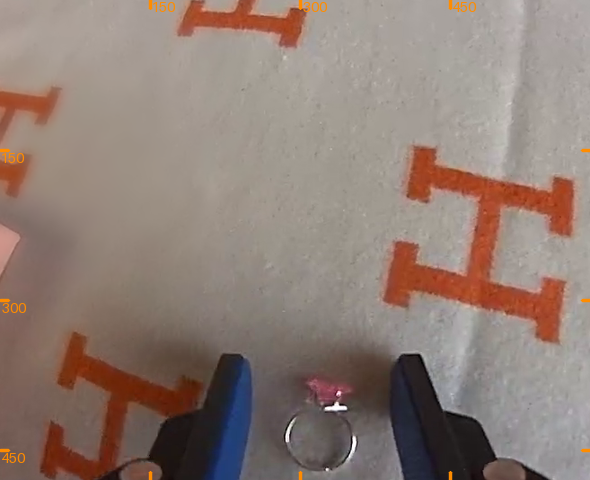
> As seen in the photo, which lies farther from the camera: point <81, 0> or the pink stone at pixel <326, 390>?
point <81, 0>
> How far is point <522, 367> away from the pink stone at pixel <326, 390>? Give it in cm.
approximately 5 centimetres
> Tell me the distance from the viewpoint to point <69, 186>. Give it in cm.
approximately 17 centimetres
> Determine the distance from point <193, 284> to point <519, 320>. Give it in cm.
approximately 9 centimetres
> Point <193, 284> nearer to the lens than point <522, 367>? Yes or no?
no
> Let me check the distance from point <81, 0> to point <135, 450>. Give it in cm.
approximately 17 centimetres
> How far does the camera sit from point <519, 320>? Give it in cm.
approximately 13 centimetres
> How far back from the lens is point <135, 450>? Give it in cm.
approximately 14 centimetres
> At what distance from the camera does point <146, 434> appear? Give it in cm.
approximately 14 centimetres
